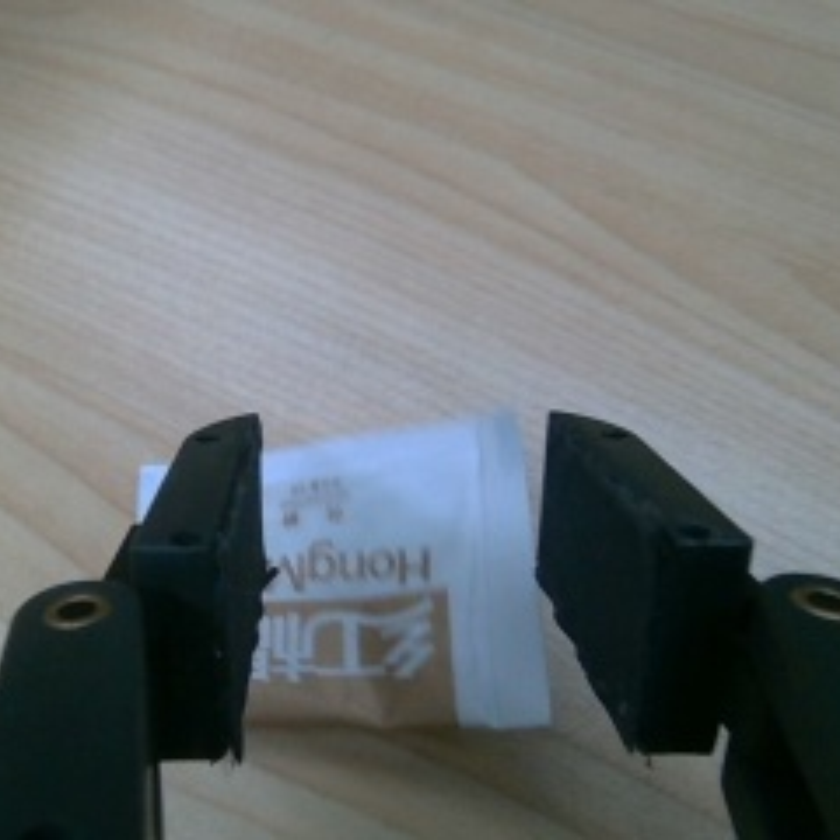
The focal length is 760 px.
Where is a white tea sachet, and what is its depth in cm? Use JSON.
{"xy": [393, 579], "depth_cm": 11.7}
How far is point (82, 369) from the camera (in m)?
0.16
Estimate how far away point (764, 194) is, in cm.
16.4
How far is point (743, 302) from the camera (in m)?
0.15
